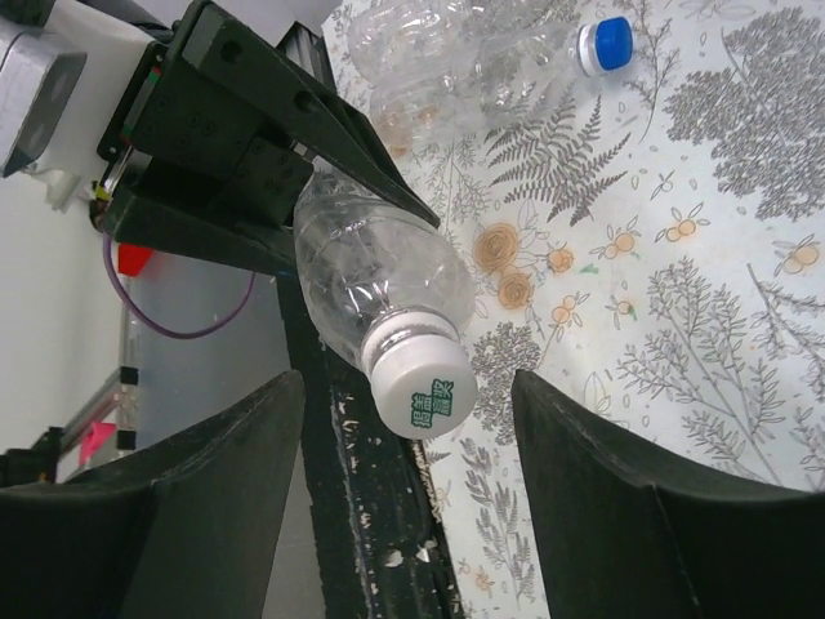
<question>Which direction should the blue cap seen at (614,35) be pushed, toward the camera or away from the camera, so it ends up the same distance from the lens as the white cap seen at (422,379)?
A: toward the camera
B: away from the camera</question>
<answer>A: toward the camera</answer>
<question>Which side of the frame, right or left, would you cut away to lose the white cap seen at (422,379) while keeping the blue cap seen at (614,35)?
A: right
B: left</question>
<answer>B: left</answer>
<question>Tearing strips off a print of this image starting at its top, which of the bottle seen at (388,286) or the blue cap seen at (614,35) is torn away first?
A: the bottle
B: the blue cap</question>
<answer>B: the blue cap</answer>
<question>Counting items across the picture from one side, which side, left or right, should you count from for the bottle seen at (388,286) to be counted after the blue cap seen at (614,35)?
A: right
B: left</question>
<answer>A: right</answer>
